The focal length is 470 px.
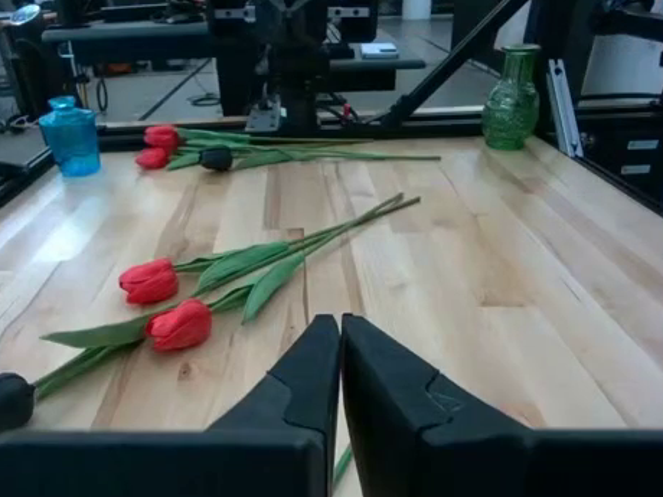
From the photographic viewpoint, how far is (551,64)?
701 millimetres

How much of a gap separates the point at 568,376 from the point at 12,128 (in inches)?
169.58

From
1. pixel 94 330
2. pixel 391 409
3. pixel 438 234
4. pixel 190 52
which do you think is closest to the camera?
pixel 391 409

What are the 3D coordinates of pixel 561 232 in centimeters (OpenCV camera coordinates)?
(22.4, -1.5, 47.4)

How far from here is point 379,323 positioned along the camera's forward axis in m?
0.35

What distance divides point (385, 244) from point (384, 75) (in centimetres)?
68.9

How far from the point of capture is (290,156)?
0.66 meters

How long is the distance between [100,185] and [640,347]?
1.955ft

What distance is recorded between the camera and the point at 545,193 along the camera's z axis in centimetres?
55.9

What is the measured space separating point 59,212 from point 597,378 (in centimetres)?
54.2

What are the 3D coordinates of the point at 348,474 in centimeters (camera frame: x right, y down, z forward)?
(0.8, 11.8, 24.2)

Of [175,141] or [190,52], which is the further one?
[190,52]

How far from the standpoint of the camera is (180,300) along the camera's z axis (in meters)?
0.38

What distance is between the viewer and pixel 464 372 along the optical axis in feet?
1.01

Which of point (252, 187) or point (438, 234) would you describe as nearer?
point (438, 234)

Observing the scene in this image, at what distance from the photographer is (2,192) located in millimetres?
542

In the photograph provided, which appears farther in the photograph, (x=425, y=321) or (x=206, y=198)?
(x=206, y=198)

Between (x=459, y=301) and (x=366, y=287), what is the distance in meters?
0.07

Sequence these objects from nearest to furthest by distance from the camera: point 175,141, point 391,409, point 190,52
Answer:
point 391,409
point 175,141
point 190,52

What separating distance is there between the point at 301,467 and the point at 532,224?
500 mm

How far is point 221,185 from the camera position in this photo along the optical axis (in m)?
0.58

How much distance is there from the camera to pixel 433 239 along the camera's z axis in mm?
462

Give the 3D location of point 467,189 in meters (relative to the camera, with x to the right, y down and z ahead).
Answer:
(0.160, -0.070, 0.568)
